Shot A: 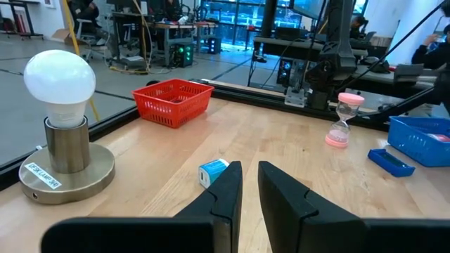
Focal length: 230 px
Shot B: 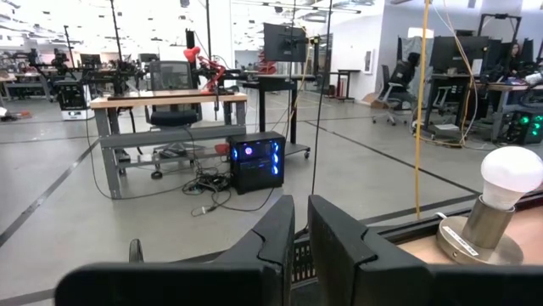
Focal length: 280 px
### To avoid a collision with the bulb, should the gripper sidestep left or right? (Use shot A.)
right

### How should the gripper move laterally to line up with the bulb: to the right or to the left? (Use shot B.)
right

